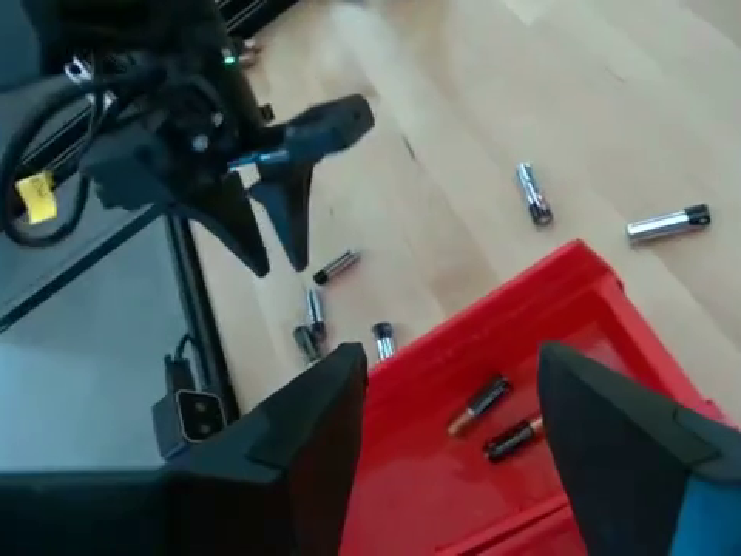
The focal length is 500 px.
1. After a vertical flip of this frame, where would the small silvery cylindrical battery at pixel 692,218 appear: right or left?
right
2. Would a sideways shift to the camera's left take the gripper away from or toward the small silvery cylindrical battery at pixel 692,218?
away from
